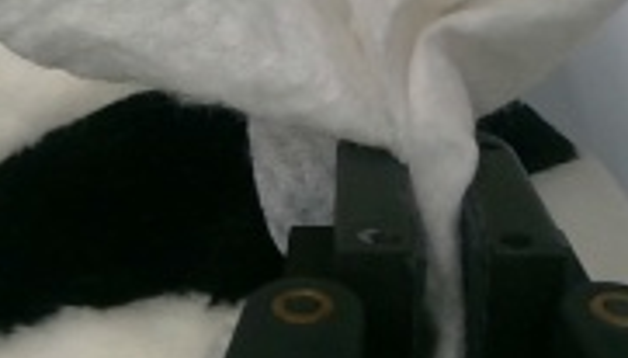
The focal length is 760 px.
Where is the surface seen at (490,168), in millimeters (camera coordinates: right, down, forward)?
(22, -1, 94)

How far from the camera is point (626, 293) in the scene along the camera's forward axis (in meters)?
0.07

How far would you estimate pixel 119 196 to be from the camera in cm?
12.9

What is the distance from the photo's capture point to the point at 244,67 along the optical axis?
9.6cm

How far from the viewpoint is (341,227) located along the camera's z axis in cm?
8.2

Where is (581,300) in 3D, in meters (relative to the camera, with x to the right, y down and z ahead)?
(0.025, 0.011, 0.071)

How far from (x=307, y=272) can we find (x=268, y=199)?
0.087ft

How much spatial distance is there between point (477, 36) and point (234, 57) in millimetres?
31

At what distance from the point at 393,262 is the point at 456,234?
0.053 feet

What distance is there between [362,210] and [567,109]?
0.15 metres

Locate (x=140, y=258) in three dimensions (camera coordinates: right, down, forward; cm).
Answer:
(-2.5, 1.2, 11.2)

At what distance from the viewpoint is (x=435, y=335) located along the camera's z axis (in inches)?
3.42

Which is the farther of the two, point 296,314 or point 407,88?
point 407,88

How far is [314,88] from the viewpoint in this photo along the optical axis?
97mm

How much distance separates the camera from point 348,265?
0.08 meters

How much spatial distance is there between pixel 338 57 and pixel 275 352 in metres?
0.04

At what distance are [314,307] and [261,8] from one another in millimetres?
43

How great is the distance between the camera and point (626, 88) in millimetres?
218

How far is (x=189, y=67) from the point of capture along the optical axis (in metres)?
0.10

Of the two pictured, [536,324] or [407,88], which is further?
[407,88]
